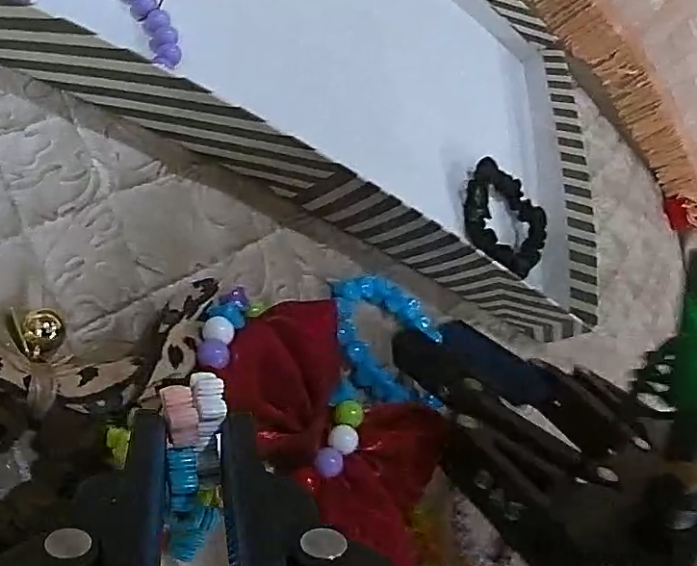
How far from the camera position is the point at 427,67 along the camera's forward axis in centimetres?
32.8

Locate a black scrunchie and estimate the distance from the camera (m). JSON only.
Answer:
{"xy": [505, 220], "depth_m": 0.334}

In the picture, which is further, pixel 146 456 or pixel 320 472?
pixel 320 472

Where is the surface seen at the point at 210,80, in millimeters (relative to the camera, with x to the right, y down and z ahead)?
(-53, -82, 225)

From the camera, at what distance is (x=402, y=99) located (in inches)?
11.88

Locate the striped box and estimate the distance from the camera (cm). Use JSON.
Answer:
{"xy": [159, 95], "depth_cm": 18.0}

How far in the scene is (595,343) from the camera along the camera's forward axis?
1.248ft

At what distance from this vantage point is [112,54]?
0.539 ft

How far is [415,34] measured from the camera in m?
0.332

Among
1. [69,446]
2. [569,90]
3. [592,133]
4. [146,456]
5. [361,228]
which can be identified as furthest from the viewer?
[592,133]

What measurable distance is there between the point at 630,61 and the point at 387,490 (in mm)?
447

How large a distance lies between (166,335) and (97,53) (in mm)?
91

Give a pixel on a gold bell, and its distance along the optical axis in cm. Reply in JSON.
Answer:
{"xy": [38, 333], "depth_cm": 15.0}

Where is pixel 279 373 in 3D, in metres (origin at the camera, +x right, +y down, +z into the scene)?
(-0.021, 0.028, 0.184)

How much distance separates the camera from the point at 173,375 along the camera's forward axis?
0.513ft

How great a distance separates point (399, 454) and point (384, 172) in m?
0.132

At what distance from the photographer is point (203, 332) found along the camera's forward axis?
0.169m

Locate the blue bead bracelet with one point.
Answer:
(375,326)

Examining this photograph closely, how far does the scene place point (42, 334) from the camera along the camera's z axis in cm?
15.0

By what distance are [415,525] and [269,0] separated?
241 mm

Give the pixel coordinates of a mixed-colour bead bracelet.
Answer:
(219,336)

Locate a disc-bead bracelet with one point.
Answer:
[194, 423]

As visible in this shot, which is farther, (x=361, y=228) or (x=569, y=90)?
(x=569, y=90)
